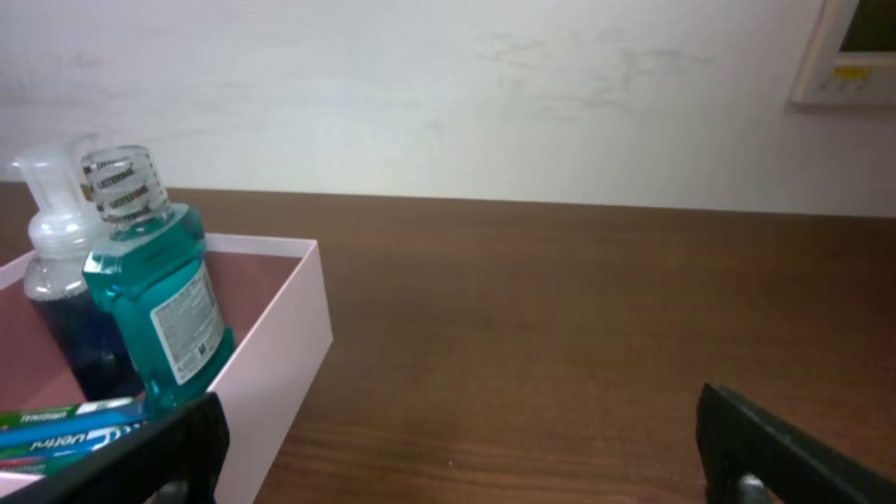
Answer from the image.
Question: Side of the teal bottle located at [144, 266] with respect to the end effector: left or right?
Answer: Left, as far as I can tell.

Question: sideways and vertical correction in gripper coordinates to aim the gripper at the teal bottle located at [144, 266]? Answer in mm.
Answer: You'd move 160 mm to the left and 36 mm down.

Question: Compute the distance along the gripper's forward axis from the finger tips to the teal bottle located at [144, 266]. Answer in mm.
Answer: About 141 mm, forward only.

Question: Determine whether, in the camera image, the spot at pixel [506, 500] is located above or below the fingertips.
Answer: The spot at pixel [506, 500] appears below the fingertips in the camera image.

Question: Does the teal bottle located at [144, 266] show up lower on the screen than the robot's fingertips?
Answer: No.

